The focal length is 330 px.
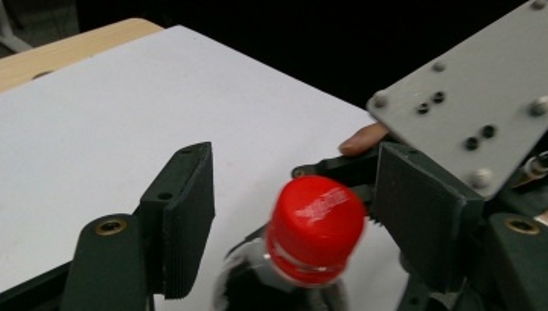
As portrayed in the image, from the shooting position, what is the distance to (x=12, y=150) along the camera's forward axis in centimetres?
33.1

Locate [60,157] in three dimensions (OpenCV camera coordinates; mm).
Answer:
(-221, 2, 339)

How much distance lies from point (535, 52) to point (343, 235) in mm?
107

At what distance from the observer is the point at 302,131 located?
18.32 inches

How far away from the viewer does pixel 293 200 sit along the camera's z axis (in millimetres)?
111

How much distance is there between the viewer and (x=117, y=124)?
0.393 metres

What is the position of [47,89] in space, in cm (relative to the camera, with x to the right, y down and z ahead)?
(-27.9, -8.2, 40.7)

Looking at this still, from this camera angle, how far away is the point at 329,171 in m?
0.192

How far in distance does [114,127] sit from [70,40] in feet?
0.808

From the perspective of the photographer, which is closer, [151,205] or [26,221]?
[151,205]

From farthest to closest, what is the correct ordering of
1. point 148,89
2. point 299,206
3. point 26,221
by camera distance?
1. point 148,89
2. point 26,221
3. point 299,206

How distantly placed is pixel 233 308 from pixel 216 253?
0.602ft

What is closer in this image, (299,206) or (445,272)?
(445,272)

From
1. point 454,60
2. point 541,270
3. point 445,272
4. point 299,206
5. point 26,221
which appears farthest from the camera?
point 26,221

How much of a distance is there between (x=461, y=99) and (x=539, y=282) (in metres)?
0.088

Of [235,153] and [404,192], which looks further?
[235,153]

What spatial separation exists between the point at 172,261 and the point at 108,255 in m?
0.018

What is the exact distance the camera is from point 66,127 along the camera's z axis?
14.56 inches

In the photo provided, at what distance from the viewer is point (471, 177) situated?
11.6 cm

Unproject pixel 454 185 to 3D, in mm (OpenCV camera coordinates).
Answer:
(43, 7, 78)

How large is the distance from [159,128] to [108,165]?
7.9 centimetres

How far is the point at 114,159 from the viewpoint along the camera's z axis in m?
0.353

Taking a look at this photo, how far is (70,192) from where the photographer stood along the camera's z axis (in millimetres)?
312
